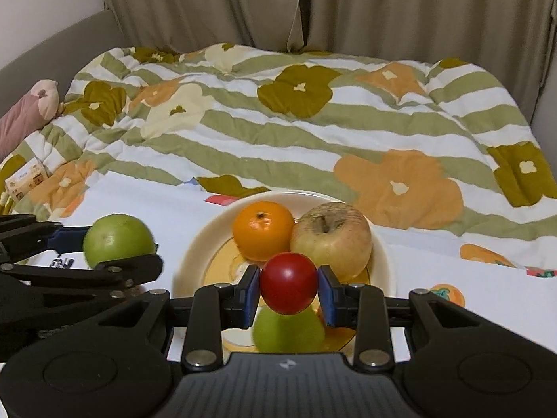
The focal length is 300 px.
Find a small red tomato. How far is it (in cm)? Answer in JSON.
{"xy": [289, 288], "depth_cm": 12.7}
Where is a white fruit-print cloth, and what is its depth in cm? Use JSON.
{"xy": [480, 295], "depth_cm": 24.1}
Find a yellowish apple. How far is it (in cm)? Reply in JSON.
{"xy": [334, 236], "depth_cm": 23.0}
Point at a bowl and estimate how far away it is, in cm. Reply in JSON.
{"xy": [193, 254], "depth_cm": 27.8}
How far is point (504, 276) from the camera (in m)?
0.25
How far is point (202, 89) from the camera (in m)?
0.93
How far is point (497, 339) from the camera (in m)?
0.05
